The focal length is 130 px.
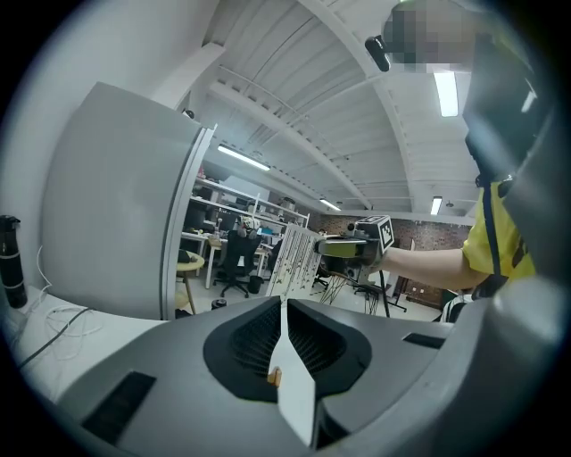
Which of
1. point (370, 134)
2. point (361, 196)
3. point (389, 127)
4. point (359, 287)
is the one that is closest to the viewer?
point (389, 127)

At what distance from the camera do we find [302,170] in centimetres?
345.3

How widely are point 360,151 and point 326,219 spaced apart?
11.385 ft

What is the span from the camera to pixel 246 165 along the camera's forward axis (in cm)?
345.4

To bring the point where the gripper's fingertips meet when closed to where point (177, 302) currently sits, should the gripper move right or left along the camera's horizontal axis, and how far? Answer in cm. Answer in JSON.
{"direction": "left", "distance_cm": 105.3}

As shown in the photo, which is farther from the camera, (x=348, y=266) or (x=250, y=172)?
(x=250, y=172)

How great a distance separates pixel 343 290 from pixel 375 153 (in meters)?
3.175

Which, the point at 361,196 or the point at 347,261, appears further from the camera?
the point at 361,196

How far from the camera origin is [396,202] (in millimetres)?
3460

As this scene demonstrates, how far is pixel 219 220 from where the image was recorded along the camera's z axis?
7.982ft

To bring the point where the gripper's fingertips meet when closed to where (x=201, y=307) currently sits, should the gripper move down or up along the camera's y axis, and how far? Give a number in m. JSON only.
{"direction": "down", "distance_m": 0.957}

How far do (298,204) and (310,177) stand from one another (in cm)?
137.3

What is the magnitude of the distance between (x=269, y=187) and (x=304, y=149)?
2010 mm

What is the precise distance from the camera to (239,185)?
4143 millimetres

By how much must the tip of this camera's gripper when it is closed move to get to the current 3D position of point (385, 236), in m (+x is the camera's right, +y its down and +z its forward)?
(0.204, -0.036, 0.137)

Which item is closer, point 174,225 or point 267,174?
point 174,225

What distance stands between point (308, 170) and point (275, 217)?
5.267ft

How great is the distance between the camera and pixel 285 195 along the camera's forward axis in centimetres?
446.0

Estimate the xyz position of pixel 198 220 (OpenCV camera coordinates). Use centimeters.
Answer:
(-168.3, -16.9, 235.3)

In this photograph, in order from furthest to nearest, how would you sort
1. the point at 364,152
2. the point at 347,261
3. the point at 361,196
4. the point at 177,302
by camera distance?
1. the point at 361,196
2. the point at 364,152
3. the point at 177,302
4. the point at 347,261

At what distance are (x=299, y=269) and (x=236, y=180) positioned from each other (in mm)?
4479

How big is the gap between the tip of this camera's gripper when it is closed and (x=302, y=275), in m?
0.123

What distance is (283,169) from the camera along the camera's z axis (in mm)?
3614

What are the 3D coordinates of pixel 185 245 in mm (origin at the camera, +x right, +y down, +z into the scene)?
(-2075, 357, 2412)

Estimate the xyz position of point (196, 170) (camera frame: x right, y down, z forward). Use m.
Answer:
(-0.326, -0.216, 0.422)

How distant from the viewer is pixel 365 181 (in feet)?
10.034

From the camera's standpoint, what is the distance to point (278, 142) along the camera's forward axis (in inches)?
97.02
